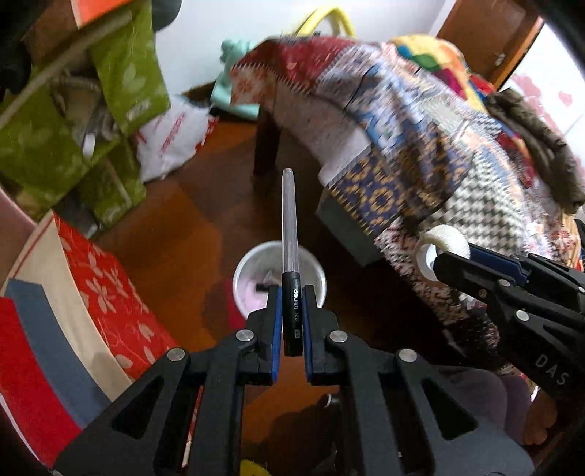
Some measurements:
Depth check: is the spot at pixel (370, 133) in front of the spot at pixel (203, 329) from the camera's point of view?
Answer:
Yes.
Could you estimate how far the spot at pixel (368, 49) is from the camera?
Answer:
291 mm.
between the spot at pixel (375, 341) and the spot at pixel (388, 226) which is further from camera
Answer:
The spot at pixel (375, 341).
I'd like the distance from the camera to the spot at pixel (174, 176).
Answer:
689 mm.
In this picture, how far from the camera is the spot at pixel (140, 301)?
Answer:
481 mm.
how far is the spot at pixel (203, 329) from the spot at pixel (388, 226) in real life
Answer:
516 mm.
